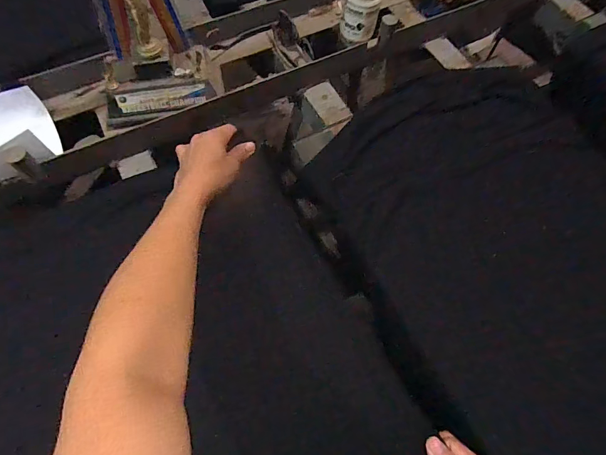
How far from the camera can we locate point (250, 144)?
0.520 meters

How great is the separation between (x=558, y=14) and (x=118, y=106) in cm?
81.5

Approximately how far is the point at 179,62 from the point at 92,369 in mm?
446

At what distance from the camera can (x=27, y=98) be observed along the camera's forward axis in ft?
1.753

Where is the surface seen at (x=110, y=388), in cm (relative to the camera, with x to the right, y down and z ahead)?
(-12.6, 10.5, 24.3)

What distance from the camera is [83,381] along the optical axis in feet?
0.837

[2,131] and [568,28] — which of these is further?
[568,28]

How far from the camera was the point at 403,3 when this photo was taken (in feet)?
2.256

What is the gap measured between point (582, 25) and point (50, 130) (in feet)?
3.078

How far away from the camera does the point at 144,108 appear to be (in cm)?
54.1

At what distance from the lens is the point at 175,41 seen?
1.710 feet

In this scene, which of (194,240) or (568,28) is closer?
(194,240)

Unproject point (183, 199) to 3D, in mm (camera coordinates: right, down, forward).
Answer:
(-135, -32, 414)

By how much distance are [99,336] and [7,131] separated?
449mm

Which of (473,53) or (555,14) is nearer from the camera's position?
(473,53)

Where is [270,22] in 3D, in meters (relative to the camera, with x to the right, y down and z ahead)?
(-0.057, -0.357, 0.630)

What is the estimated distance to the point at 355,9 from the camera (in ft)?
1.954

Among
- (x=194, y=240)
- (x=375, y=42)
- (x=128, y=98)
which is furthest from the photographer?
(x=375, y=42)

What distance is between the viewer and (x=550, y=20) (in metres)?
0.712

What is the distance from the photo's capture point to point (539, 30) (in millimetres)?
735

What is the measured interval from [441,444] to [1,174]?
2.042 ft

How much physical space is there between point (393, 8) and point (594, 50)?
376 mm

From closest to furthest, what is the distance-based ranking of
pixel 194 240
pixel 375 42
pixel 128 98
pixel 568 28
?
1. pixel 194 240
2. pixel 128 98
3. pixel 375 42
4. pixel 568 28
